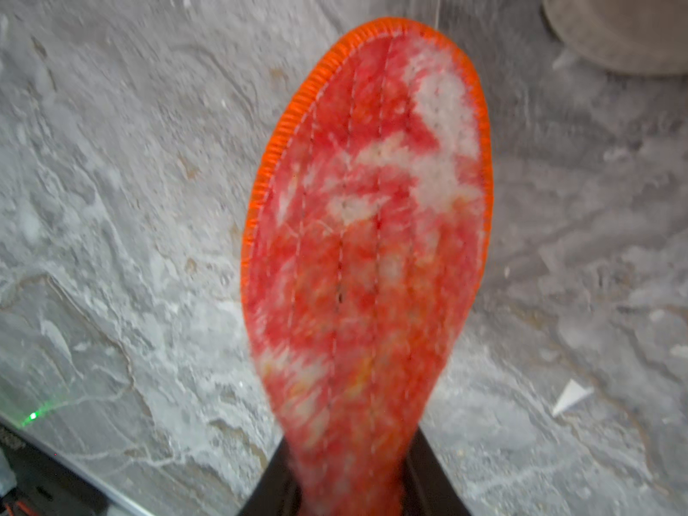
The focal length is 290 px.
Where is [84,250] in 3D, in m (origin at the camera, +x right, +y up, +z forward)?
(-0.150, 0.004, 0.172)

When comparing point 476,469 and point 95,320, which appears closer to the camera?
point 476,469

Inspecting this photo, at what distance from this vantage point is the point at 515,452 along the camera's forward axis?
0.455ft

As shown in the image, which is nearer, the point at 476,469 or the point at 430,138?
the point at 430,138

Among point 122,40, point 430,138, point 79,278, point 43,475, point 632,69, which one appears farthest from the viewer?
point 43,475

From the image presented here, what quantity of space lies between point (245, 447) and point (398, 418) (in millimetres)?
156

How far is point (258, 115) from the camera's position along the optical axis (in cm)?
13.2

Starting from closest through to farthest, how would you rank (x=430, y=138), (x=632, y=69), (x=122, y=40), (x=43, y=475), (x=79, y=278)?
(x=430, y=138), (x=632, y=69), (x=122, y=40), (x=79, y=278), (x=43, y=475)

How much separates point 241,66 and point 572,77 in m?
0.13

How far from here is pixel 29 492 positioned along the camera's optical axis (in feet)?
0.72

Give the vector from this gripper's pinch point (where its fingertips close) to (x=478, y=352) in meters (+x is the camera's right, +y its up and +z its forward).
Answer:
(0.058, 0.009, 0.037)

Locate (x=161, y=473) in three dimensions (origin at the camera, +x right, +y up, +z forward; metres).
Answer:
(-0.121, -0.134, 0.198)

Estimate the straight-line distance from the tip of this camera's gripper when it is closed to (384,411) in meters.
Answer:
0.04

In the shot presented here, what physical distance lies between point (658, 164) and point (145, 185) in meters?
0.23

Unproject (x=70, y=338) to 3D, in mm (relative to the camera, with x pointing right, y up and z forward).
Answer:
(-174, -48, 190)

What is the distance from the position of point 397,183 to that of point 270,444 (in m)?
0.17

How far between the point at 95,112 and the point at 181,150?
2.06 inches

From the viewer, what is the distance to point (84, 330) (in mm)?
186

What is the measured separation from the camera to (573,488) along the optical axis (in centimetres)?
13.6

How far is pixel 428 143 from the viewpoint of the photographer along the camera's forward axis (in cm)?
6.5

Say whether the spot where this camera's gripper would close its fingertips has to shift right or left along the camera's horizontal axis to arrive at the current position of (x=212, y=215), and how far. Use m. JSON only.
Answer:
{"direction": "left", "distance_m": 0.070}

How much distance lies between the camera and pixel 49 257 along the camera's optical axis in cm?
18.0

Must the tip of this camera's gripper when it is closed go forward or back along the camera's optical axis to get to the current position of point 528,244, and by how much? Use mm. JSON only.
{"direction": "forward", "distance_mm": 22}

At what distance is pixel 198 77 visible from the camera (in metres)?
0.14

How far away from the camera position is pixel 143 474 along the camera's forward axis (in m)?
0.20

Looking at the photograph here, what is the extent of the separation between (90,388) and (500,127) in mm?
275

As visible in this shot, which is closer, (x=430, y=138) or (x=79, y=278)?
(x=430, y=138)
